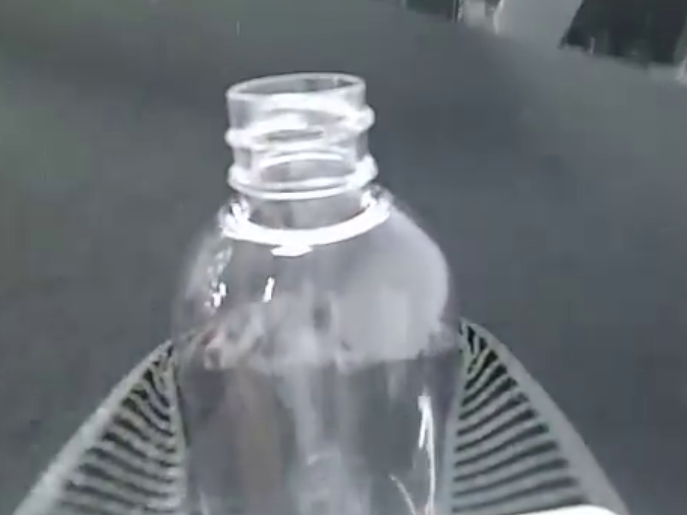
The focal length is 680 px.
Q1. What depth would a depth sensor at the camera report for pixel <134, 315>? Report lengths in centimetres. Just the number.
A1. 28.5

Q2. Can you tell how much farther the camera is from pixel <35, 472> than from pixel <547, 496>? Report lengths in centimetres. Just the number.
A2. 15.9

Q3. What's the camera depth reading for pixel <454, 234>? Report lengths in centimetres. Just the number.
A3. 30.7

Q4. delta depth pixel <180, 128> vs pixel <246, 368>? Report lengths in centimetres. Just the number.
A4. 25.1

Q5. Under 50 cm from the camera, pixel <621, 460>? Return a boolean.
A5. True

